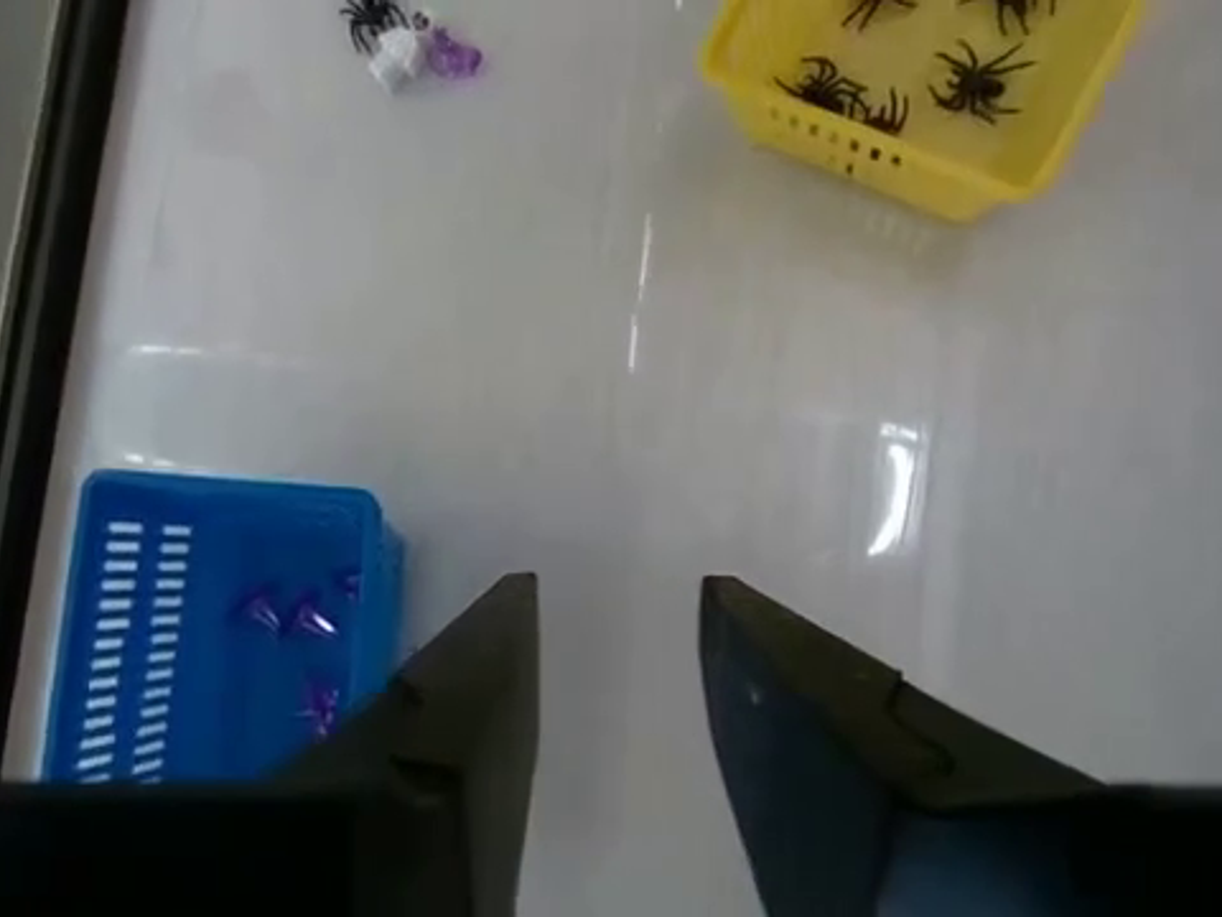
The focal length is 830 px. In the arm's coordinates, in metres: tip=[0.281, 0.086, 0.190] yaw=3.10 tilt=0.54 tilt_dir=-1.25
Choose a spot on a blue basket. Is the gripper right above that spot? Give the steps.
Blue basket: at (238, 589)
Where the gripper would land: (693, 600)
Offset right in the image ≈ -0.176 m
Offset up in the image ≈ 0.005 m
Image right, in the arm's axes = (cos(yaw), sin(yaw)) = (cos(3.10), sin(3.10)) = (-0.999, 0.042)
Image up, in the arm's axes = (-sin(yaw), cos(yaw)) = (-0.042, -0.999)
Move = offset right × image right + offset up × image up = -0.176 × (-0.999, 0.042) + 0.005 × (-0.042, -0.999) = (0.176, -0.012) m
Goal = tip + move = (0.281, 0.086) + (0.176, -0.012) = (0.457, 0.074) m
Distance to move = √(0.176² + (-0.012)²) = 0.176 m
Lined up (within 0.02 m)? 0.176 ≥ 0.02, so no
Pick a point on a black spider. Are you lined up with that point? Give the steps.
Black spider: at (978, 87)
Where the gripper would land: (693, 600)
Offset right in the image ≈ 0.108 m
Offset up in the image ≈ 0.180 m
Image right, in the arm's axes = (cos(yaw), sin(yaw)) = (cos(3.10), sin(3.10)) = (-0.999, 0.042)
Image up, in the arm's axes = (-sin(yaw), cos(yaw)) = (-0.042, -0.999)
Move = offset right × image right + offset up × image up = 0.108 × (-0.999, 0.042) + 0.180 × (-0.042, -0.999) = (-0.115, -0.175) m
Goal = tip + move = (0.281, 0.086) + (-0.115, -0.175) = (0.166, -0.089) m
Distance to move = √((-0.115)² + (-0.175)²) = 0.209 m
Lined up (within 0.02 m)? 0.209 ≥ 0.02, so no
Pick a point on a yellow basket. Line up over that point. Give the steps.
Yellow basket: at (762, 52)
Where the gripper would land: (693, 600)
Offset right in the image ≈ 0.032 m
Offset up in the image ≈ 0.193 m
Image right, in the arm's axes = (cos(yaw), sin(yaw)) = (cos(3.10), sin(3.10)) = (-0.999, 0.042)
Image up, in the arm's axes = (-sin(yaw), cos(yaw)) = (-0.042, -0.999)
Move = offset right × image right + offset up × image up = 0.032 × (-0.999, 0.042) + 0.193 × (-0.042, -0.999) = (-0.040, -0.191) m
Goal = tip + move = (0.281, 0.086) + (-0.040, -0.191) = (0.241, -0.105) m
Distance to move = √((-0.040)² + (-0.191)²) = 0.195 m
Lined up to begin with (within 0.02 m)? 0.195 ≥ 0.02, so no
